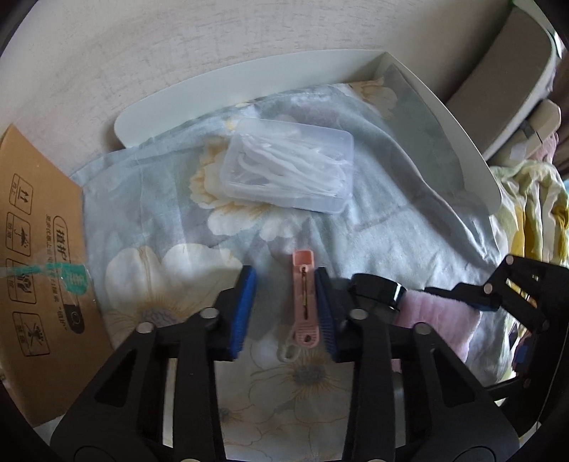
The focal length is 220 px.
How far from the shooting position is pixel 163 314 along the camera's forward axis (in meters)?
0.121

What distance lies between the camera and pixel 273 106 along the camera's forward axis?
0.178 m

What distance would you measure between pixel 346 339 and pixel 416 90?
0.813 feet

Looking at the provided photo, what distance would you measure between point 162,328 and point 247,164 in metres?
0.112

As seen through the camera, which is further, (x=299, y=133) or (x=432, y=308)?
(x=299, y=133)

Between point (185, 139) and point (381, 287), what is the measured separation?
17.7cm

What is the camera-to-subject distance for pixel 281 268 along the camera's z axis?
5.42 inches

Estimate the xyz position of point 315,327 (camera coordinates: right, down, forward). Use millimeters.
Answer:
(17, 60, 113)

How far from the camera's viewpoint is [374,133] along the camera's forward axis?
18.0 cm

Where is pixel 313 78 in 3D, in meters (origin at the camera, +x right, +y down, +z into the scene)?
(0.030, -0.152, 0.196)

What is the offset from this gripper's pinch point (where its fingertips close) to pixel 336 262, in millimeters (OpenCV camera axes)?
(34, -8, 11)

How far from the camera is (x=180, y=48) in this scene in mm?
114

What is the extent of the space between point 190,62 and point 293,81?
0.107m

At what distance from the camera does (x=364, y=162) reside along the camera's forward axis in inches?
6.64

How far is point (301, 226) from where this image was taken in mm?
148

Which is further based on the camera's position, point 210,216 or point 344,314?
point 210,216

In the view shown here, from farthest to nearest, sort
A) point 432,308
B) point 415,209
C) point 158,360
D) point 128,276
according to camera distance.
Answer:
point 415,209, point 128,276, point 432,308, point 158,360

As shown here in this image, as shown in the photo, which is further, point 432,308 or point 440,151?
point 440,151

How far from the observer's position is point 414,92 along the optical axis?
0.178 meters

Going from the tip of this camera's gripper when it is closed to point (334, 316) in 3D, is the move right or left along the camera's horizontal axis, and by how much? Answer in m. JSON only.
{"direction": "right", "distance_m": 0.020}

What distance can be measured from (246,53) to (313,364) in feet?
0.814

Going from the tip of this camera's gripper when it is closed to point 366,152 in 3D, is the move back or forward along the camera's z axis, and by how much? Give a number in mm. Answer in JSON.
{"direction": "forward", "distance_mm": 42}

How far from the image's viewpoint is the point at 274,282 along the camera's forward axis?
134mm

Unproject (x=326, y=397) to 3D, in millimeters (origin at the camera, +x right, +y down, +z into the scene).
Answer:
(27, 118, 110)

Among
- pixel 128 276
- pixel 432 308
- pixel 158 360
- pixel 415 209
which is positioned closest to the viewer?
pixel 158 360

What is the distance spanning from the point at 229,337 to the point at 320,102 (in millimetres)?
204

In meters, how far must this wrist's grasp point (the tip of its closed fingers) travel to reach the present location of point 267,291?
0.014
